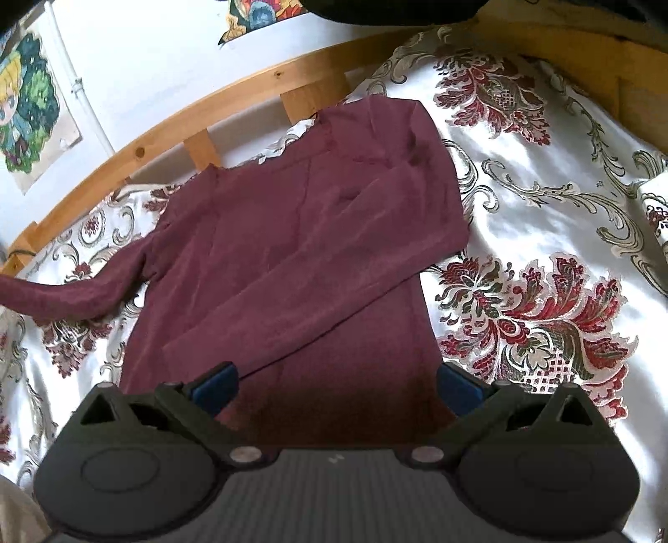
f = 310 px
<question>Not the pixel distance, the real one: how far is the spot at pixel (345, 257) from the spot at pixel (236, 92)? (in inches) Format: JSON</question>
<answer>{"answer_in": 15.3}</answer>
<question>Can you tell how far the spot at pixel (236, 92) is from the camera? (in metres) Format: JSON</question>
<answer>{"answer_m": 0.433}</answer>
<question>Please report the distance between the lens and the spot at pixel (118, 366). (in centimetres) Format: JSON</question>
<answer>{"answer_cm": 31.8}</answer>
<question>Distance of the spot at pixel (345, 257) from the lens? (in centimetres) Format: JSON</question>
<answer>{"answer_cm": 28.6}</answer>
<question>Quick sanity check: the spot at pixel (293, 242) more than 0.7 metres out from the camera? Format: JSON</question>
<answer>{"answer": false}</answer>
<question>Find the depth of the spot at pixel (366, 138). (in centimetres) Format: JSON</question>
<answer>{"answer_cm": 35.6}</answer>
